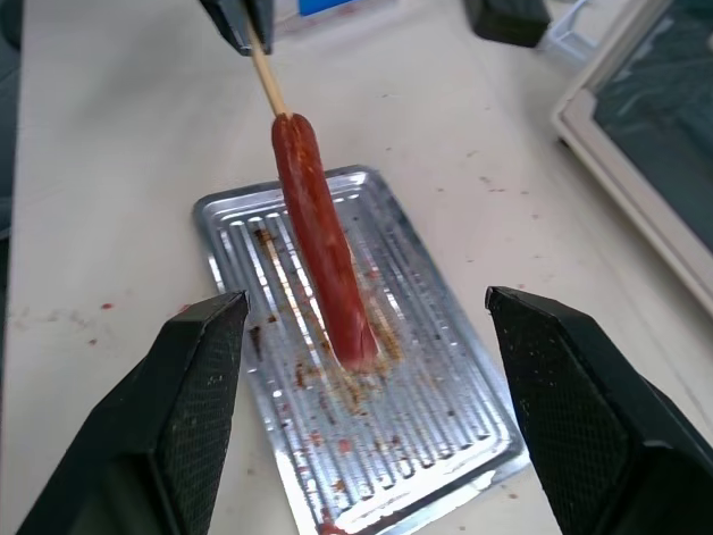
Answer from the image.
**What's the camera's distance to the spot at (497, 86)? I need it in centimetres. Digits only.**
44.7

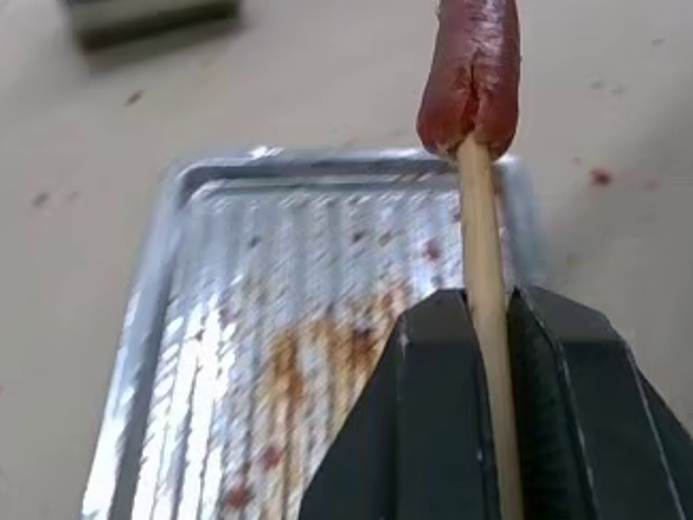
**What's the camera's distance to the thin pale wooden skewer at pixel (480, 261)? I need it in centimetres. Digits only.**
10.1

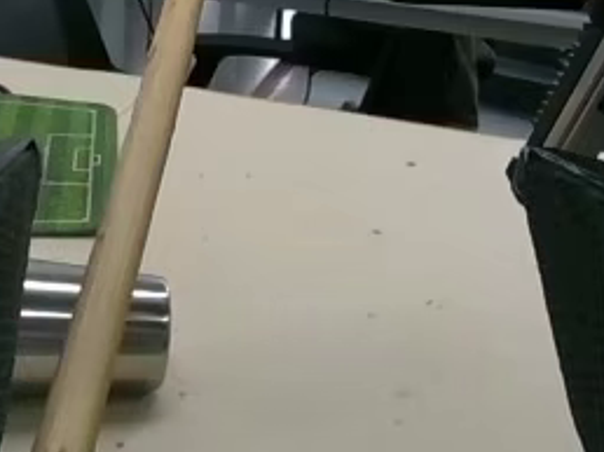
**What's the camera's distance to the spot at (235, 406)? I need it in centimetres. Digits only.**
38.8

